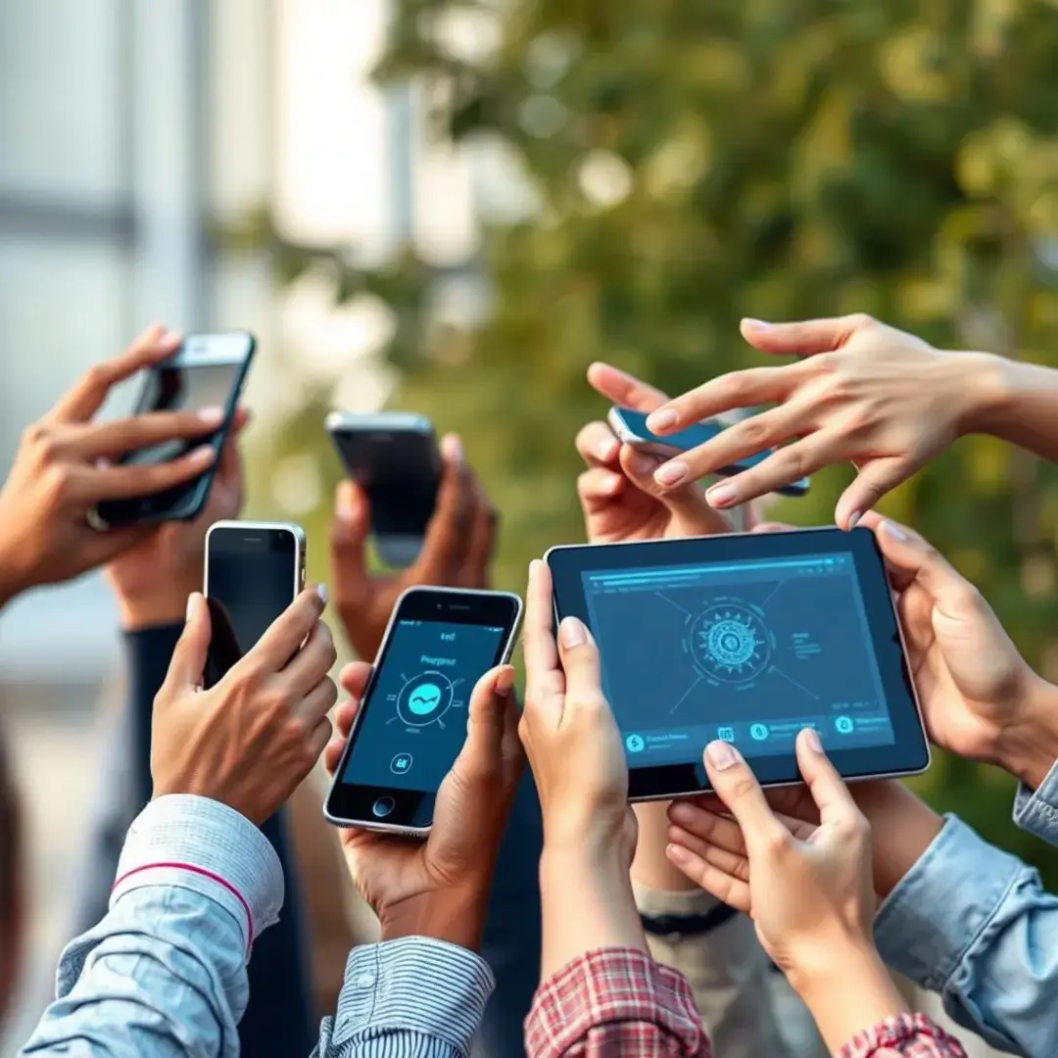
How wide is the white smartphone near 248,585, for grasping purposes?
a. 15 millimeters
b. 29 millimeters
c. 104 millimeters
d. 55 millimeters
d
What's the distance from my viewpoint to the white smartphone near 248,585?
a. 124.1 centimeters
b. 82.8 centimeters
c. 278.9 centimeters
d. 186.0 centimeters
a
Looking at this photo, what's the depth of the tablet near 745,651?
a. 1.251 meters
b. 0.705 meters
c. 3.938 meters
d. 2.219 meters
a
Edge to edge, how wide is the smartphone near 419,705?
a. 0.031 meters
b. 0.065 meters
b
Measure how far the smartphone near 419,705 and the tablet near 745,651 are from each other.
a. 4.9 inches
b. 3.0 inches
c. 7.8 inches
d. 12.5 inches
c
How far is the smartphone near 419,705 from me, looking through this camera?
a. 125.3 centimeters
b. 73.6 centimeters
a
